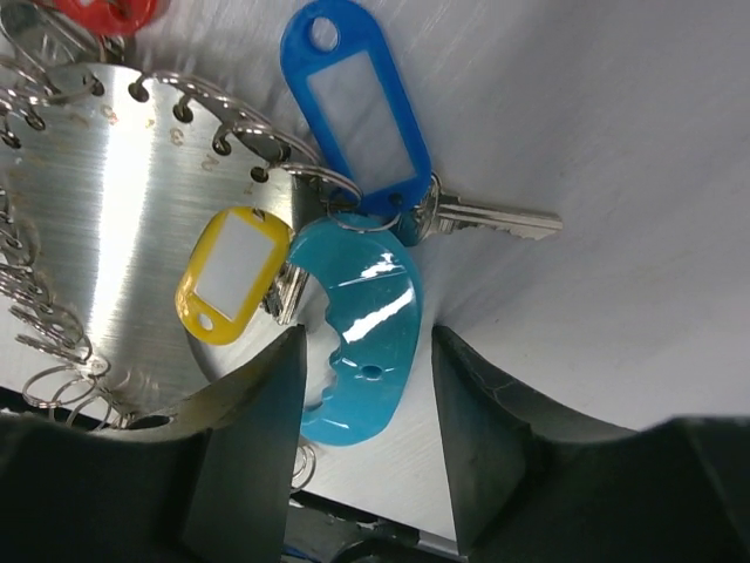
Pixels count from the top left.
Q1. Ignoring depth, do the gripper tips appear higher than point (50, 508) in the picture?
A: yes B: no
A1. A

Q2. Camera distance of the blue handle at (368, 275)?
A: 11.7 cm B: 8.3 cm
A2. A

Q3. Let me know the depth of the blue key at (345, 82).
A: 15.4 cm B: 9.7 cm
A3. B

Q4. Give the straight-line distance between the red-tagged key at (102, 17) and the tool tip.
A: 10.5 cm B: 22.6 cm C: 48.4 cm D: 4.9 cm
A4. A

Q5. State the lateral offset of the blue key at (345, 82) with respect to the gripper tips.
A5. 0.4 cm left

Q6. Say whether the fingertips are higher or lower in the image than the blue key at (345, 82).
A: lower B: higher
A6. A

